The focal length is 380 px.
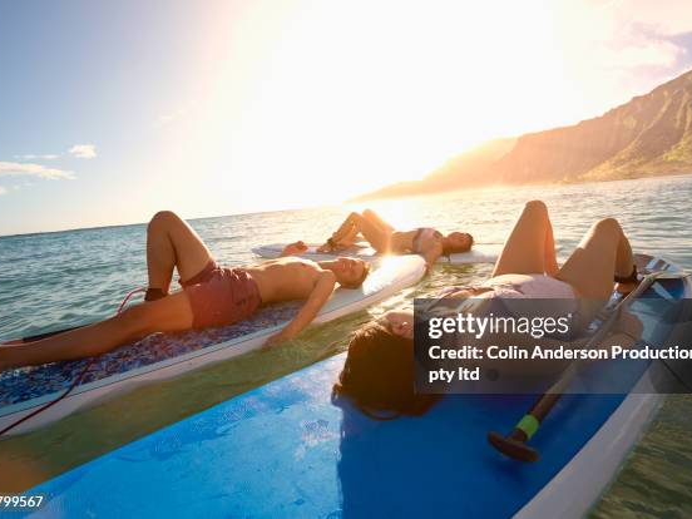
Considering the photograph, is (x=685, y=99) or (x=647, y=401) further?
(x=685, y=99)

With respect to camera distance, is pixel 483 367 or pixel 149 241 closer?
pixel 483 367

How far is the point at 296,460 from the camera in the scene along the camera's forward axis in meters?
2.07

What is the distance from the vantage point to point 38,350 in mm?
3190

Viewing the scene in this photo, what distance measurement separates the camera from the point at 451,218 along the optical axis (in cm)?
1974

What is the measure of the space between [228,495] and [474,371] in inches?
61.4

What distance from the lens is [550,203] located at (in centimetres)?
2197

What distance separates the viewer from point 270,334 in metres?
3.86

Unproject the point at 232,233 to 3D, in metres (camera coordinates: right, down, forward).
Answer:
(-8.17, -1.84, 27.06)

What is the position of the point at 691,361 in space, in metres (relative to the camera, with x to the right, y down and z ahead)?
(2.67, 0.79, 2.93)

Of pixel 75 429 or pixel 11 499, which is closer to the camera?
pixel 11 499

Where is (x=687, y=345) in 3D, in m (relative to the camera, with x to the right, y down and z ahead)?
(2.78, 0.70, 3.09)

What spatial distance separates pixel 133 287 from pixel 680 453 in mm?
9275

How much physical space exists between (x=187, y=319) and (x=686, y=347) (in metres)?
4.35

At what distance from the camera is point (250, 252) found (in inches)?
552

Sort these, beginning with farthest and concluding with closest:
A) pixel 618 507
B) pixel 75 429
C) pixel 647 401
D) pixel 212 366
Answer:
pixel 212 366 > pixel 75 429 > pixel 647 401 > pixel 618 507

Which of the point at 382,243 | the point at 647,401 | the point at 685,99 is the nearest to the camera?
the point at 647,401

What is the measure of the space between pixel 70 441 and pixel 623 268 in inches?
188

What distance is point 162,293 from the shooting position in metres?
3.78

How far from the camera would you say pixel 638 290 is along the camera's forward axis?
2851 mm

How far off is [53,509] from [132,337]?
1798 mm

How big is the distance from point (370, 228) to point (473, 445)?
6.39 meters

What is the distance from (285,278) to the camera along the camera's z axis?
4.38m
